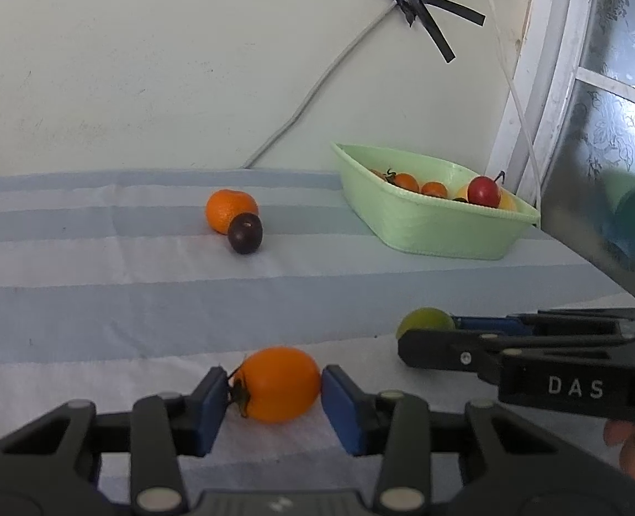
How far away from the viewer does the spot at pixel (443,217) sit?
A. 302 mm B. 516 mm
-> A
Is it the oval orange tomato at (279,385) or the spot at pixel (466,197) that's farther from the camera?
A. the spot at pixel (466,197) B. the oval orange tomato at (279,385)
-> A
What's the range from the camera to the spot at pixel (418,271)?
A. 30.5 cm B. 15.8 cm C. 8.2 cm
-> A
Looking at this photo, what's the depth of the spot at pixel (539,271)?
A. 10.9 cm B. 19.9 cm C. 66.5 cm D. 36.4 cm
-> D
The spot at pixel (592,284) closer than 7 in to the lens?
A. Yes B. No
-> B
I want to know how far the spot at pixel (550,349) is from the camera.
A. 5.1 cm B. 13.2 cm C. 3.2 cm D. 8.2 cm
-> B
